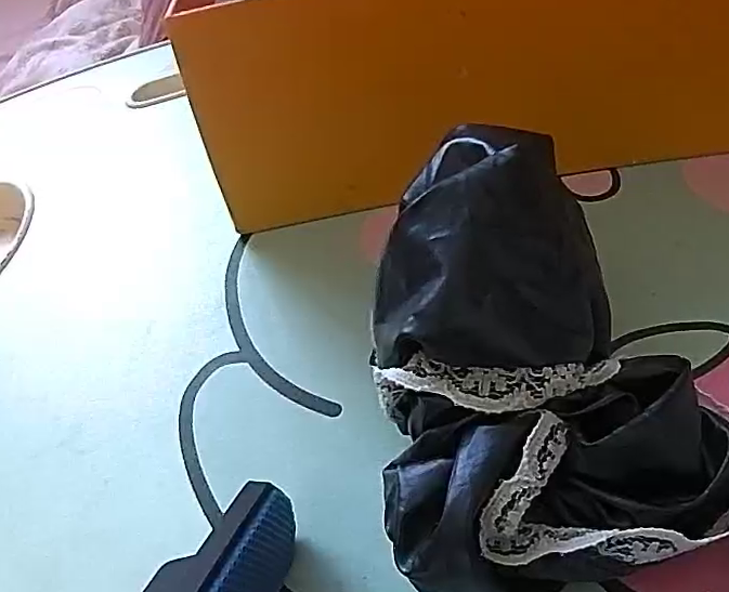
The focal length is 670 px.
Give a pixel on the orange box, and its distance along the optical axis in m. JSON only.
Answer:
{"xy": [572, 69], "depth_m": 0.150}

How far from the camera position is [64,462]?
0.474 feet

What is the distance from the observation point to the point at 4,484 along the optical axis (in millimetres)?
144

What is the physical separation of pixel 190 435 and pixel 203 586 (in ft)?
0.197

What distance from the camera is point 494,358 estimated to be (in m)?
0.097

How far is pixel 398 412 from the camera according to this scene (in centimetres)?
10.9

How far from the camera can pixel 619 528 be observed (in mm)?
92

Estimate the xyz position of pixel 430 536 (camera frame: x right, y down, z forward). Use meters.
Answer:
(0.009, 0.036, 0.095)

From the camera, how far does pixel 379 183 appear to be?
174 millimetres

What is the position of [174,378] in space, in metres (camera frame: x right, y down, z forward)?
(-0.046, 0.019, 0.156)

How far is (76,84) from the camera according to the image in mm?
281

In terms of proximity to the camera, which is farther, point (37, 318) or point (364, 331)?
point (37, 318)

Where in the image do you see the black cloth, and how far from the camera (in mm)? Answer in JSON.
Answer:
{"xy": [518, 416], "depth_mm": 97}

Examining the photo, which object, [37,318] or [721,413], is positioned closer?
[721,413]

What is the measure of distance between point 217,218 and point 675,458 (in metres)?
0.143

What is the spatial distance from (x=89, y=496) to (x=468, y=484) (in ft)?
0.302

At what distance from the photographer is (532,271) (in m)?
0.100

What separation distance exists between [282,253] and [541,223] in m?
0.089

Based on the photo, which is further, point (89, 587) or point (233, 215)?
point (233, 215)
